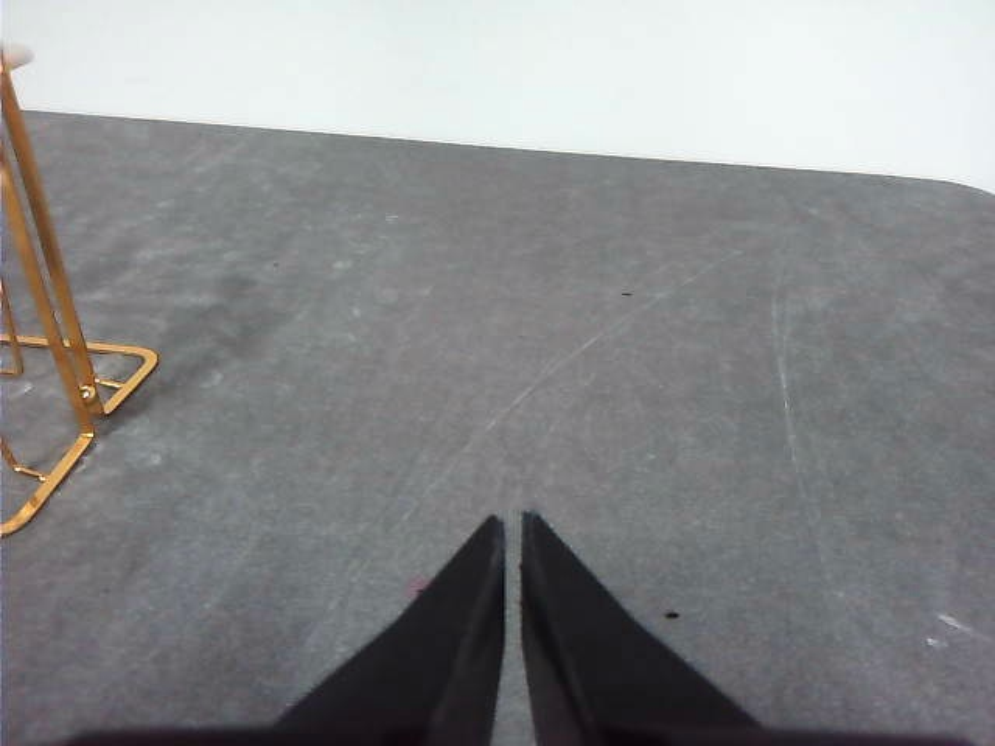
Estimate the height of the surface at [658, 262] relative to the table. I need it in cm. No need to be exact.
Approximately 0 cm.

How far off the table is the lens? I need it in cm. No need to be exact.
Approximately 21 cm.

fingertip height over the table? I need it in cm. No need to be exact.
Approximately 12 cm.

